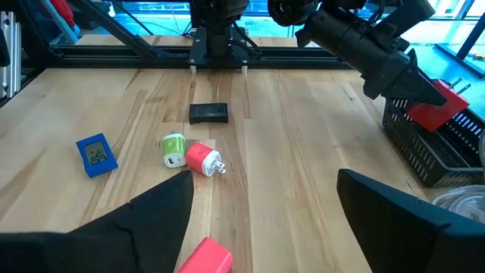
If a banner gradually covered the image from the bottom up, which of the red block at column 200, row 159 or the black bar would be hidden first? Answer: The red block
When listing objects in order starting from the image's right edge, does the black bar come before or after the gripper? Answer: After
